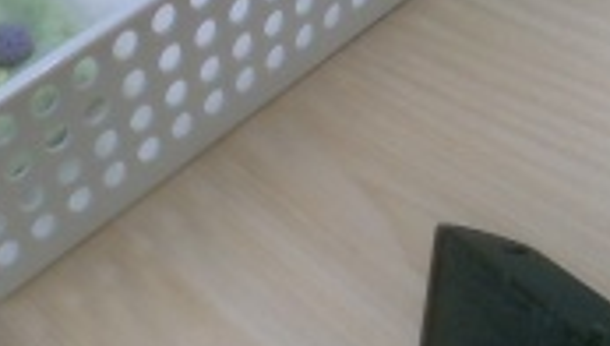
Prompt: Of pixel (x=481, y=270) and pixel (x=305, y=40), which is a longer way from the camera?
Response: pixel (x=305, y=40)

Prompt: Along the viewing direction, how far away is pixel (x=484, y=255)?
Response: 93 mm

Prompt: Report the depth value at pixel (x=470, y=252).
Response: 95 mm

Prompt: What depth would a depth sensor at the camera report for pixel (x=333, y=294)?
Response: 243 mm

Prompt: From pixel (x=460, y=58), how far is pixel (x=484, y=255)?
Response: 226 mm

